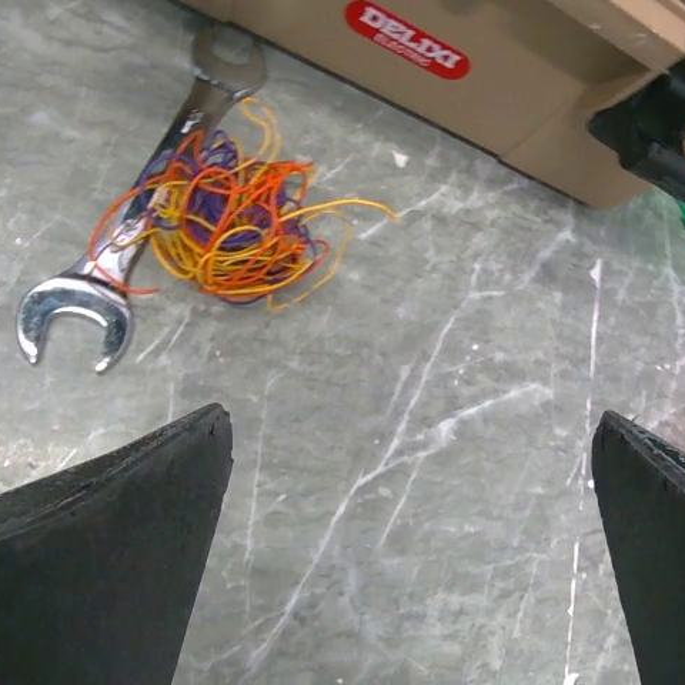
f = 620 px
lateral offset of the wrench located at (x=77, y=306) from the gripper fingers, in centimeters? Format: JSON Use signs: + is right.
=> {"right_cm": -16.7}
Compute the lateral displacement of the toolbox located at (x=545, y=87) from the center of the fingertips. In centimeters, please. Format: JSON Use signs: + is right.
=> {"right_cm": 6.9}
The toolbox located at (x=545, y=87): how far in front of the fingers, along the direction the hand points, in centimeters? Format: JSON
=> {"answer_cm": 27.5}
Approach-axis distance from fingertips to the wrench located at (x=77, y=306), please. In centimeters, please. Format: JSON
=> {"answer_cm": 11.8}
